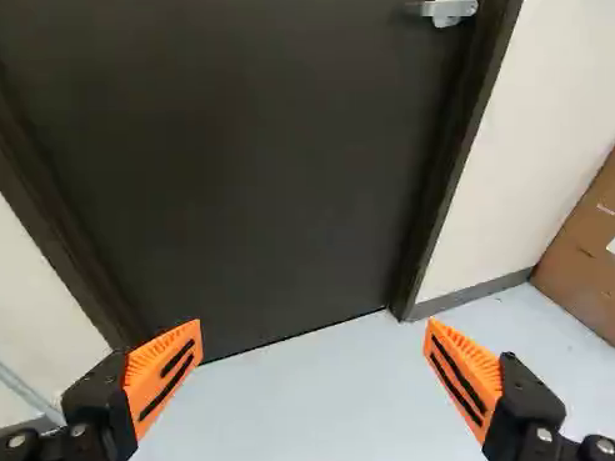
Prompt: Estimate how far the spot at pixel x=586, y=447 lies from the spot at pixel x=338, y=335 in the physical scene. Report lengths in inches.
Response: roughly 40.9 inches

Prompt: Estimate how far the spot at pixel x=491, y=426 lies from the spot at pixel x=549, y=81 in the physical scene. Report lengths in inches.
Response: roughly 37.7 inches

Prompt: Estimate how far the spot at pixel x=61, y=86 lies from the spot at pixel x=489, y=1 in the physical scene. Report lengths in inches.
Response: roughly 31.7 inches

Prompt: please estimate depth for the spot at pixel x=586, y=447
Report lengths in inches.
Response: roughly 3.8 inches

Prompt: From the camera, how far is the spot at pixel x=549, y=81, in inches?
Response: roughly 30.3 inches

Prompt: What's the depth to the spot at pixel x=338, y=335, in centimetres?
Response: roughly 108.4 centimetres

